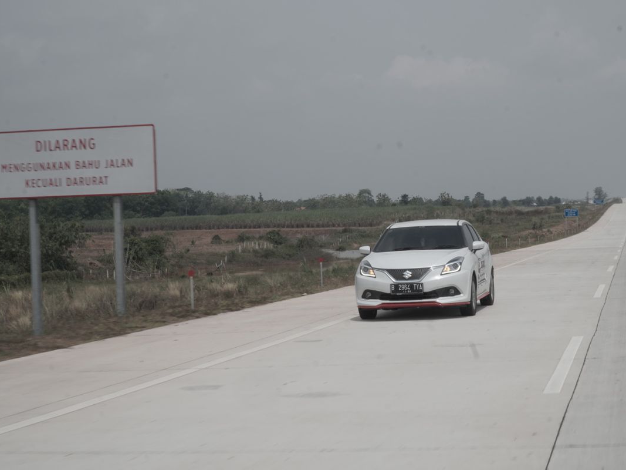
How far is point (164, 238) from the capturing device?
175 feet

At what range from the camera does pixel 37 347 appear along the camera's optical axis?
520 inches

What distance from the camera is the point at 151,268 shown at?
46.1 meters

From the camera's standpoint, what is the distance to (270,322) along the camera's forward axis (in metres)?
15.4

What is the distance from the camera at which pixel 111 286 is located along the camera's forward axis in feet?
74.6

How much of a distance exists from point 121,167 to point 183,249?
5424 centimetres

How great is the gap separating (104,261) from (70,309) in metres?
36.8

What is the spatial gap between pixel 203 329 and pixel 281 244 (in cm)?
5673

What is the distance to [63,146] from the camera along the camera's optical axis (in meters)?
15.9

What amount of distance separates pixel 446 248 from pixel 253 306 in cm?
615

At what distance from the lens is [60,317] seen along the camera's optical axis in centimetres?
1712

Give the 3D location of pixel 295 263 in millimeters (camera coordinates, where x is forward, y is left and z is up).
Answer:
(57679, 1246, -2014)

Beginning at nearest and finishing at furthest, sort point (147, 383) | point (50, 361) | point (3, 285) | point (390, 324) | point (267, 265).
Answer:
point (147, 383) < point (50, 361) < point (390, 324) < point (3, 285) < point (267, 265)

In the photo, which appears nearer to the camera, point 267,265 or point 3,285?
point 3,285

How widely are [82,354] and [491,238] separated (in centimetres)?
6263

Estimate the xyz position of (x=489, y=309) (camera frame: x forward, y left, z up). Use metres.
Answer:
(15.99, -3.46, -1.45)

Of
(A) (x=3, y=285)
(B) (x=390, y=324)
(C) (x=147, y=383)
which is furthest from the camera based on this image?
(A) (x=3, y=285)

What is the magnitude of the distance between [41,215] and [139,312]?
130 feet

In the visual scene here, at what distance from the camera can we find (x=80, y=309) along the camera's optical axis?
17487mm

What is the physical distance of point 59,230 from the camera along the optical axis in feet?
150

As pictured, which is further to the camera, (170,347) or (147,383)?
(170,347)

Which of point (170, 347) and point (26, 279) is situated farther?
point (26, 279)

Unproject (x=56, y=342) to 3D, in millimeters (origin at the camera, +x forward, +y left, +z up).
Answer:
(13735, 4331, -1819)
